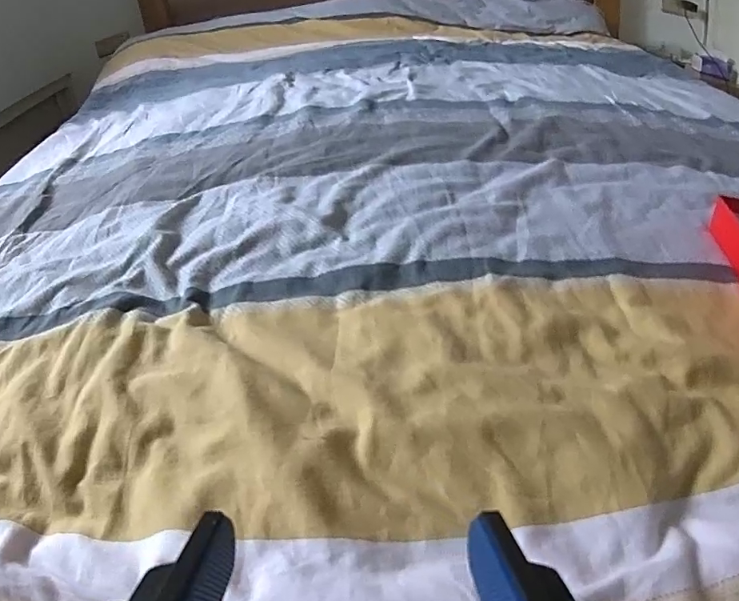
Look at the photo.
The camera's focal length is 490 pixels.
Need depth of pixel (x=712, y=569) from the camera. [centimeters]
roughly 15.5 cm
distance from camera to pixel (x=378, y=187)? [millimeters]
roughly 444 mm
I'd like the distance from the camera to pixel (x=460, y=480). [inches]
roughly 8.1 in
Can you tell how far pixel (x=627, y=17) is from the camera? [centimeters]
roughly 159.8 cm
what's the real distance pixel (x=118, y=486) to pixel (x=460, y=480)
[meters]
roughly 0.177 m
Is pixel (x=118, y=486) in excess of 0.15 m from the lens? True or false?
true
